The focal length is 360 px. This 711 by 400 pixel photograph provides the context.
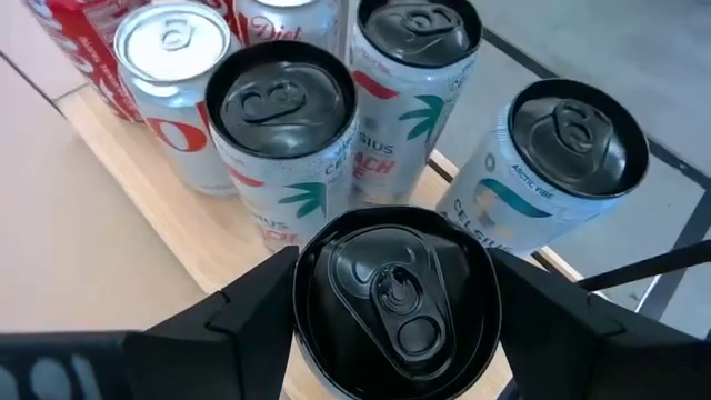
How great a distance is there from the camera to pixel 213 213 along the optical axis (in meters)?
0.278

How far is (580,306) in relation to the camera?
6.9 cm

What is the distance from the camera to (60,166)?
339mm

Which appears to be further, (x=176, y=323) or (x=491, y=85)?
(x=491, y=85)

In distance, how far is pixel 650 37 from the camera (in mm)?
1940

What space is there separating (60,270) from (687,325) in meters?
1.718

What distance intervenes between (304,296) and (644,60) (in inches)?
96.04

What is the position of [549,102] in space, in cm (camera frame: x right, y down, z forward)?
(7.7, -4.0, 14.4)

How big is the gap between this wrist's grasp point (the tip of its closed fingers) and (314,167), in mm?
46

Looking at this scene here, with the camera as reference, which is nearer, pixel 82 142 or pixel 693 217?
pixel 82 142

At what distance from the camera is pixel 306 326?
0.297 feet

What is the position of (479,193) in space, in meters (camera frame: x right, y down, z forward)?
(0.054, -0.003, 0.158)

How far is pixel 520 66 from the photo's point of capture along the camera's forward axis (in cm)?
174.3

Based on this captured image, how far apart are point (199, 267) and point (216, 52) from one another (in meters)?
0.153

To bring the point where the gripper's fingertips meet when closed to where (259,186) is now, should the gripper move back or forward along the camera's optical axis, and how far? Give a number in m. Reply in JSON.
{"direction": "forward", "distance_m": 0.029}

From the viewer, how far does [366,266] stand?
92 millimetres

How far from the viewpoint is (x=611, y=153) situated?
13.6 centimetres

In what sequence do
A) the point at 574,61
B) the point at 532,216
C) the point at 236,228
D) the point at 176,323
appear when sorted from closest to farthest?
1. the point at 176,323
2. the point at 532,216
3. the point at 236,228
4. the point at 574,61

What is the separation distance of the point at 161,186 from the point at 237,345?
0.868 feet

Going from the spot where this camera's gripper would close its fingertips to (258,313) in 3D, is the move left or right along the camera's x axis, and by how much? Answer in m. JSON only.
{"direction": "left", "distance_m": 0.030}

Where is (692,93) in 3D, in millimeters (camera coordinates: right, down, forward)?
(1666, -537, 1772)

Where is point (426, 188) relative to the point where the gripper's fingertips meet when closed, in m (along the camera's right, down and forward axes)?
(0.046, -0.030, 0.186)

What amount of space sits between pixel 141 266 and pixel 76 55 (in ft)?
0.541

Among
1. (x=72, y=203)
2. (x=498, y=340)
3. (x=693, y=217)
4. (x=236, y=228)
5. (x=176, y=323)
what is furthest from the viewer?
(x=693, y=217)

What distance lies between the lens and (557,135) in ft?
0.448

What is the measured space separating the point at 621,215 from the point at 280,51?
166.7cm

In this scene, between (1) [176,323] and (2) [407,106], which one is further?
(2) [407,106]
